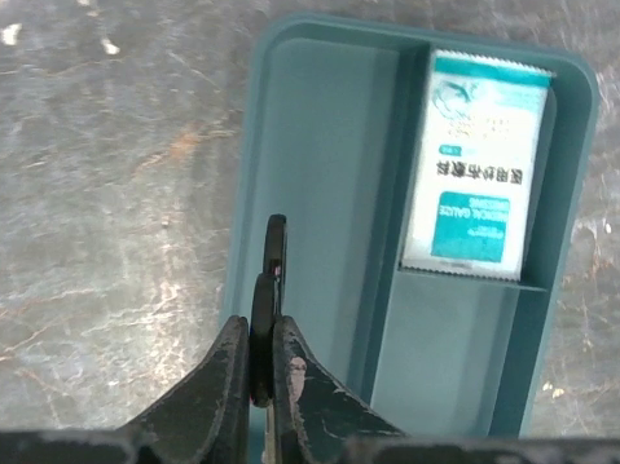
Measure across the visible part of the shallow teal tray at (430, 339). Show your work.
Actual span ≈ 15.6 cm
Edge pixels: (236, 203), (565, 254)
Span in the image = √((565 − 236)² + (254 − 203)²) = 333 px
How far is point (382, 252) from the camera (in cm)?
28.5
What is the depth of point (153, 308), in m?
0.288
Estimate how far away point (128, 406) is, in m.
0.297
